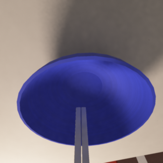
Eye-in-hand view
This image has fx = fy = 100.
How far does the bowl at pixel 90,88 lie from the point of view of this shot? Answer: 6.8 inches
Given the spot at pixel 155,136 and the spot at pixel 54,135, return the one farther from the camera. Answer: the spot at pixel 155,136
Where along the depth axis is the spot at pixel 53,40, counting from the camera? Answer: 5.1 inches
3 inches: is the spot at pixel 9,20 farther than that from the camera? Answer: yes
How far away does the spot at pixel 149,130 sit from the point where this was shot? Answer: 10.8 inches
